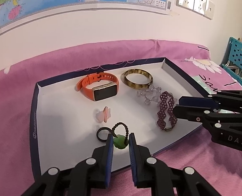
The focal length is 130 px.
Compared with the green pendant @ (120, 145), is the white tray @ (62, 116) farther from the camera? Yes.
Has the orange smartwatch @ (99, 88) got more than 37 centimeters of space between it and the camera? No.
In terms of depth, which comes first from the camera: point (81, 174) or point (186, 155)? Point (81, 174).
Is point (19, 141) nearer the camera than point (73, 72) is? Yes.
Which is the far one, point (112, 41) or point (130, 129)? Point (112, 41).
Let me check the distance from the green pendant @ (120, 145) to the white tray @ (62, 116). 11 centimeters.
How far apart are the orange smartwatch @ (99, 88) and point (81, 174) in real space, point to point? 14 centimeters.
